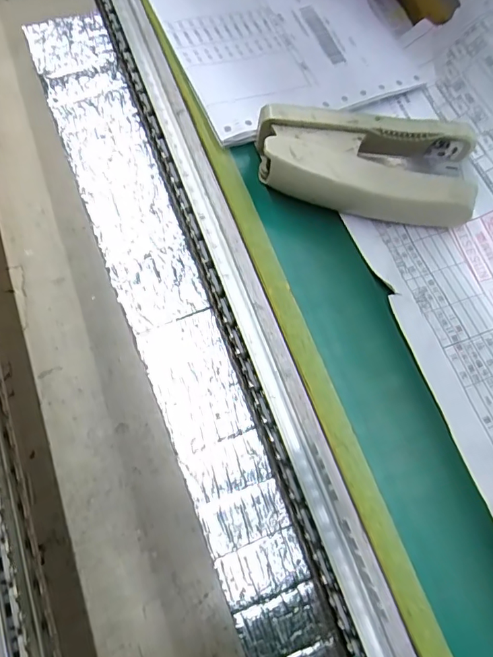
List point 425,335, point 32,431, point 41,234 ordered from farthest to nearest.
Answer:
point 41,234 → point 32,431 → point 425,335

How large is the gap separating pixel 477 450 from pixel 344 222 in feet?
0.44

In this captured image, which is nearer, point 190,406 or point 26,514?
point 26,514

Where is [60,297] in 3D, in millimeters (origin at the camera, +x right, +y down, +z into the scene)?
(-144, -24, 363)

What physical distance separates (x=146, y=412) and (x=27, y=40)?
1.186 feet

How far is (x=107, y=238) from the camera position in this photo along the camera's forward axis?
37.3cm

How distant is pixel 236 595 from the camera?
0.29 metres

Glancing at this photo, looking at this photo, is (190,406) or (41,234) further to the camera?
(41,234)

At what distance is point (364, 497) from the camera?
0.20m

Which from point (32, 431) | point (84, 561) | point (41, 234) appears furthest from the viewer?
point (41, 234)

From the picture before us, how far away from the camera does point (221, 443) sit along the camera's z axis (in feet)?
1.06

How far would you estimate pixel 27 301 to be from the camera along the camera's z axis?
36.1 centimetres

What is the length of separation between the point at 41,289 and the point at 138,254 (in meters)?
0.08

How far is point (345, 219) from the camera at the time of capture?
0.852ft

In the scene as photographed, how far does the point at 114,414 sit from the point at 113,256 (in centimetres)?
12.2

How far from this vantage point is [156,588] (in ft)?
0.97

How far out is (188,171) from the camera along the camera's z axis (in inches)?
10.71

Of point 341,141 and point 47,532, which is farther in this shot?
point 47,532

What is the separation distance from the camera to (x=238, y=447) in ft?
1.06

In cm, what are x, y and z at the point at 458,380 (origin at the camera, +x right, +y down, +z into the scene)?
(10.5, 2.6, 23.1)

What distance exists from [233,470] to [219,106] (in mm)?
229

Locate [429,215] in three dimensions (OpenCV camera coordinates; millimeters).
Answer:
(99, -61, 254)

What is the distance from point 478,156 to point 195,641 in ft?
1.10
